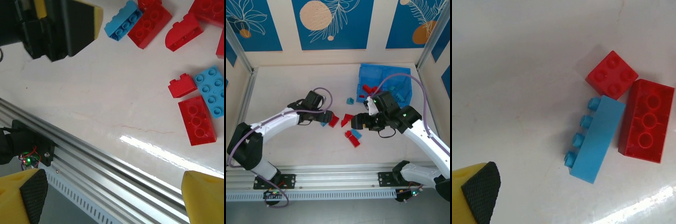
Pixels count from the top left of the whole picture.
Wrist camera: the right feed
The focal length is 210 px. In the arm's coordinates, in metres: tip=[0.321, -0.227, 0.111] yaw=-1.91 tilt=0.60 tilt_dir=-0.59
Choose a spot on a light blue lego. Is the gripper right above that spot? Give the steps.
Light blue lego: pixel (596, 138)
Where the gripper would land: (577, 152)
Error right in the picture ≈ 0.013 m
Error up in the picture ≈ 0.010 m
Picture right, in the arm's axes = (cos(yaw), sin(yaw)) = (cos(-1.91), sin(-1.91)) = (-0.333, -0.943)
Picture up, in the arm's axes = (-sin(yaw), cos(yaw)) = (0.943, -0.333)
Move = error right × picture right + error up × picture up = 0.013 × (-0.333, -0.943) + 0.010 × (0.943, -0.333) = (0.005, -0.016) m
Goal = tip + move = (0.321, -0.227) + (0.005, -0.016) = (0.326, -0.243) m
Length of the move = √(0.005² + (-0.016)²) = 0.017 m
Lined up (within 0.02 m)? 0.017 < 0.02, so yes
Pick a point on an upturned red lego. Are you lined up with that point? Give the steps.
Upturned red lego: pixel (647, 120)
Where the gripper would land: (577, 152)
Error right in the picture ≈ 0.058 m
Error up in the picture ≈ 0.023 m
Picture right, in the arm's axes = (cos(yaw), sin(yaw)) = (cos(-1.91), sin(-1.91)) = (-0.333, -0.943)
Picture up, in the arm's axes = (-sin(yaw), cos(yaw)) = (0.943, -0.333)
Move = error right × picture right + error up × picture up = 0.058 × (-0.333, -0.943) + 0.023 × (0.943, -0.333) = (0.002, -0.062) m
Goal = tip + move = (0.321, -0.227) + (0.002, -0.062) = (0.323, -0.289) m
Length of the move = √(0.002² + (-0.062)²) = 0.062 m
Lined up (within 0.02 m)? 0.062 ≥ 0.02, so no
